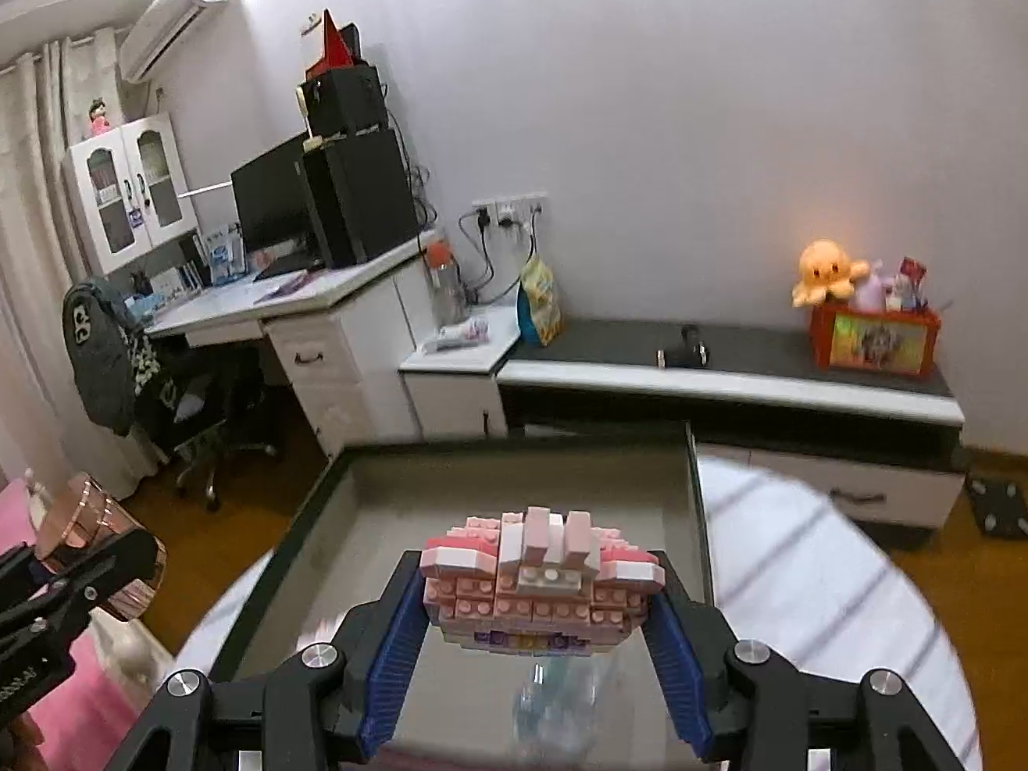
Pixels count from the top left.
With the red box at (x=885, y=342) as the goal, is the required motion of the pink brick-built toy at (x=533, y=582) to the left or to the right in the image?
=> Right
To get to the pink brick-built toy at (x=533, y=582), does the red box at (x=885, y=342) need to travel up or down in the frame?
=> Down
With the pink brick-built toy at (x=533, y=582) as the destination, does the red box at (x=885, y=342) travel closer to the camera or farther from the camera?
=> Closer
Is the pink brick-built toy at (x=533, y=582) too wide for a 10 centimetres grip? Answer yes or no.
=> No
